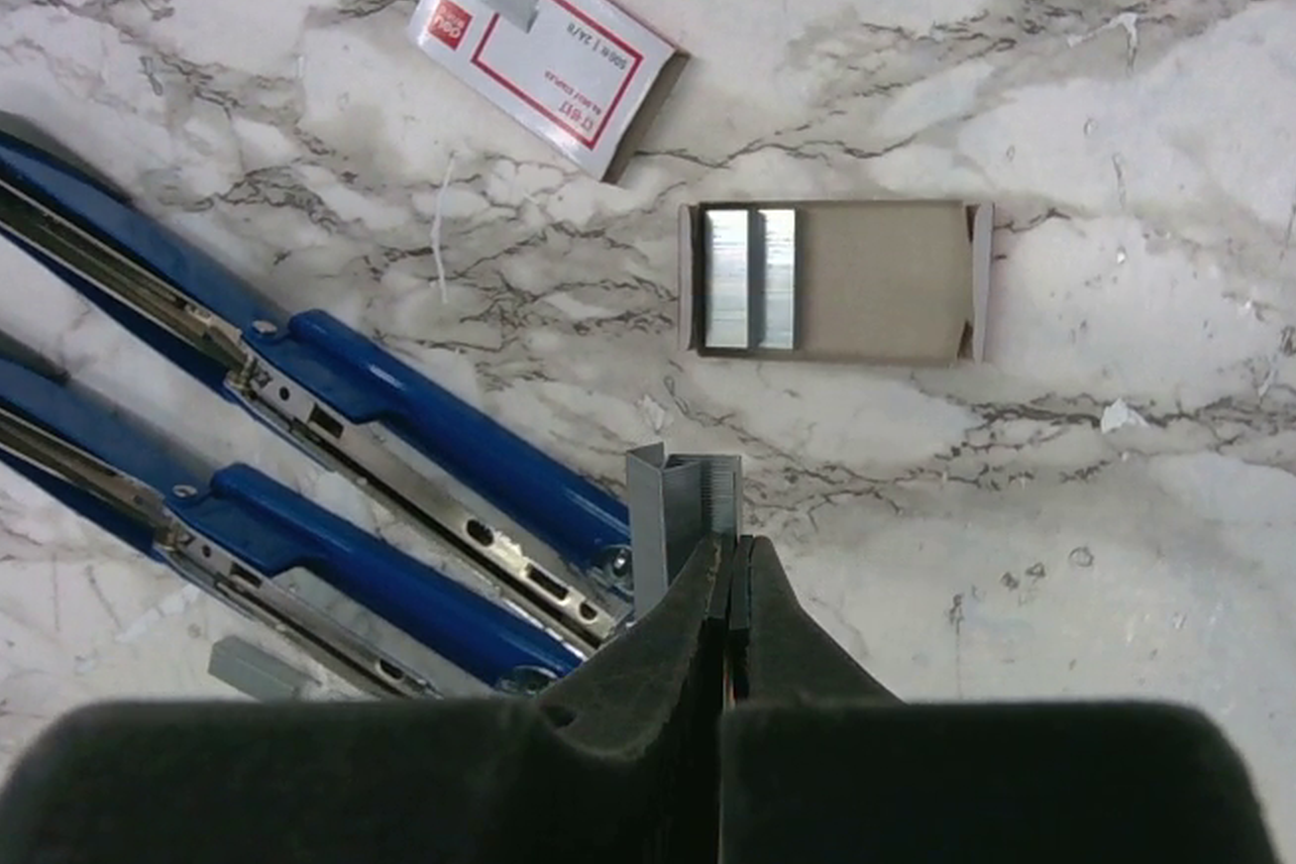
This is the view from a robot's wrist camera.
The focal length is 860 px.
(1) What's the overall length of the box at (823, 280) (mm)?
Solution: 78 mm
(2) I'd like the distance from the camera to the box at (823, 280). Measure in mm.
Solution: 223 mm
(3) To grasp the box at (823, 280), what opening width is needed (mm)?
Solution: 40 mm
